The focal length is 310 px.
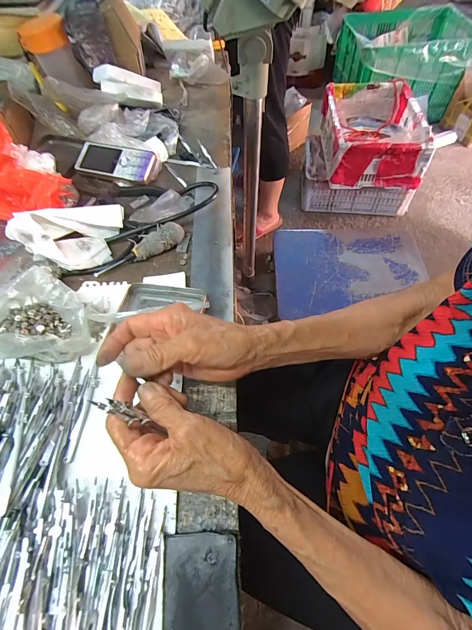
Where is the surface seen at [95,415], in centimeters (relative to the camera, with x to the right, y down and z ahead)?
(-13.7, 9.8, 30.6)

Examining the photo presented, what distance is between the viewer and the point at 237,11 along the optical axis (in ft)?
1.43

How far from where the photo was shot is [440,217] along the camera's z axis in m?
1.38

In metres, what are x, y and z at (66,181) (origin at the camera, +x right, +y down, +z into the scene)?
(-0.229, -0.180, 0.423)

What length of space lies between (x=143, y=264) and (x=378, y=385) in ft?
1.00

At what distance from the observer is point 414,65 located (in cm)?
149.4

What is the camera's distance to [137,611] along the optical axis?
222 mm

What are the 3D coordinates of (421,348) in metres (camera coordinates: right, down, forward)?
(0.159, 0.029, 0.270)

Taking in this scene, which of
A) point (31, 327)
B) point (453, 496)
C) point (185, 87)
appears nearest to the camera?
point (453, 496)

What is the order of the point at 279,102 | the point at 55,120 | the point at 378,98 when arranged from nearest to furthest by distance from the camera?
the point at 55,120 < the point at 279,102 < the point at 378,98

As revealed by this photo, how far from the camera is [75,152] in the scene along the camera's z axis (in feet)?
1.83

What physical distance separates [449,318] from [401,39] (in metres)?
2.38

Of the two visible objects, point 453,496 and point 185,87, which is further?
point 185,87

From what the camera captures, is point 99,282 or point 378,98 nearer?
point 99,282

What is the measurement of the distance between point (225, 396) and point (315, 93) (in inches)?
98.82

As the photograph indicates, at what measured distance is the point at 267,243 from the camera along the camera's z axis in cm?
132.6

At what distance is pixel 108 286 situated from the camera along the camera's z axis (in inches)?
15.23

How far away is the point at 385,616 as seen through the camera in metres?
0.19

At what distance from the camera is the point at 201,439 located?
0.20 m

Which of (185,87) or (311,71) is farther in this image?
(311,71)

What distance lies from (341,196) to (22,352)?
1340mm

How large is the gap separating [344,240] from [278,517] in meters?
1.09

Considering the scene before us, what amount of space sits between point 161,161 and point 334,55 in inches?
83.33
